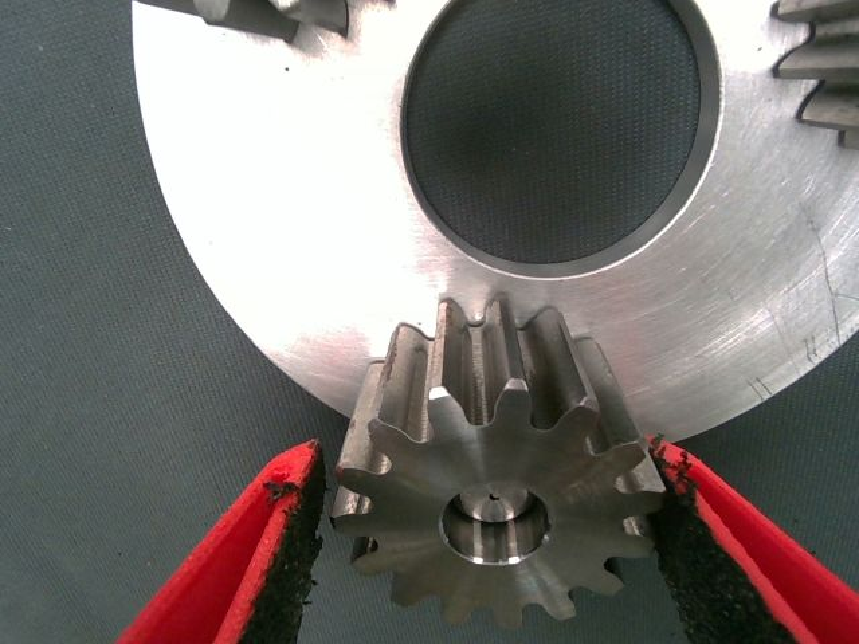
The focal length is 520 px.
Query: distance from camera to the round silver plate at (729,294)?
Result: 9.6 cm
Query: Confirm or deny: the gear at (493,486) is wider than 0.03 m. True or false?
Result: True
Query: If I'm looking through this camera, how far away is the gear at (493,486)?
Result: 7.7 cm
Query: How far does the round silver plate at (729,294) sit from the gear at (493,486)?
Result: 5.9 cm
